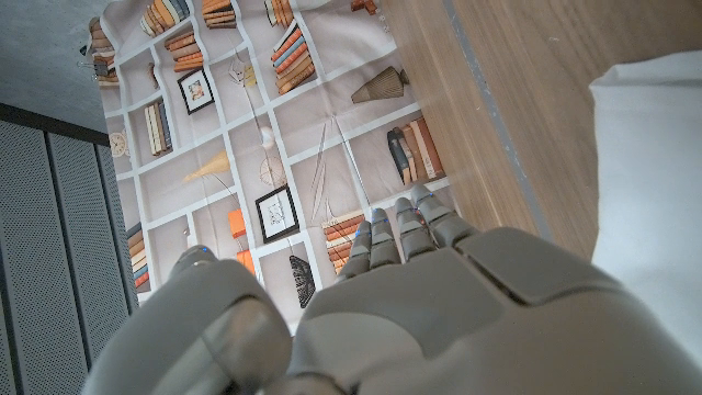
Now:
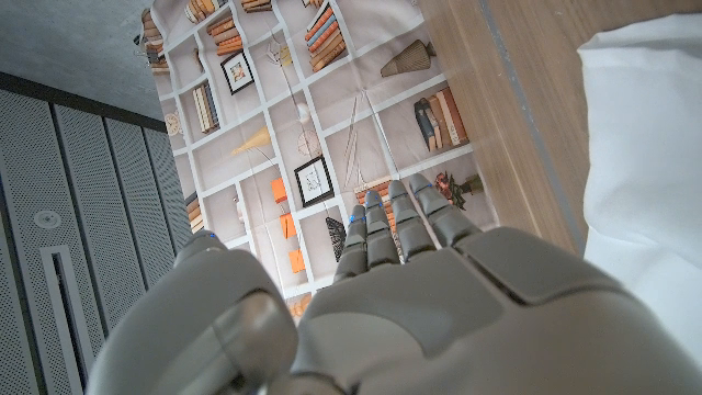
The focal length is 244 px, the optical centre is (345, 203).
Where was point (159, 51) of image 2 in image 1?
[109, 63]
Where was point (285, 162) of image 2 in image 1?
[245, 192]
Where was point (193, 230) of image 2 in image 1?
[134, 269]
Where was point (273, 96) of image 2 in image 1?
[234, 118]
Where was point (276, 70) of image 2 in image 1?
[239, 91]
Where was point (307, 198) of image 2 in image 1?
[269, 232]
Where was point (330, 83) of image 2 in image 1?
[297, 107]
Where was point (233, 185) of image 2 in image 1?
[184, 216]
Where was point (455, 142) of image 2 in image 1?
[431, 175]
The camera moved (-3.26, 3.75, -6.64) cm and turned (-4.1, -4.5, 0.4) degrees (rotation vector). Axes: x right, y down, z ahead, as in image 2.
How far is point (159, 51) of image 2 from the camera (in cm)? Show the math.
In image 1: (109, 63)
Lens distortion: small, but non-square pixels can throw off triangulation
Depth ~ 88.1 cm
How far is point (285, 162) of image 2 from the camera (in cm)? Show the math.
In image 1: (245, 192)
Lens distortion: small
Corrected for the turn = (245, 192) rotated by (4.1, 4.5, -0.4) degrees = (266, 176)
Parallax in x = 266 - 285 = -19 px
Pixels from centre = 266 - 345 = -79 px
Depth = (focal length * move right - pixels from centre * move ahead) / parallax = (244 * (-3.26) - (-79) * (-6.64)) / (-19) = (-795.44 - 524.56) / (-19) = -1320 / (-19) = 69.5 cm
